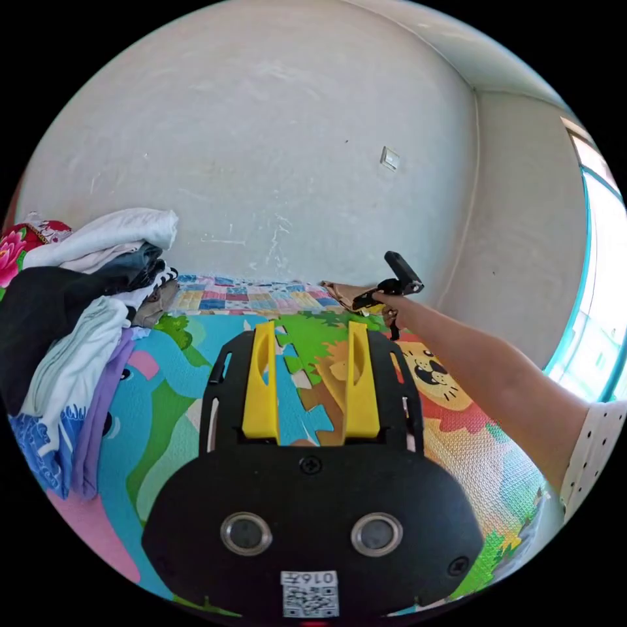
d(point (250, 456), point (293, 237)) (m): 0.752
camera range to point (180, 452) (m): 0.132
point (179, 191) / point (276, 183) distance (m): 0.351
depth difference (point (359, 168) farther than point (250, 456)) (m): 0.596
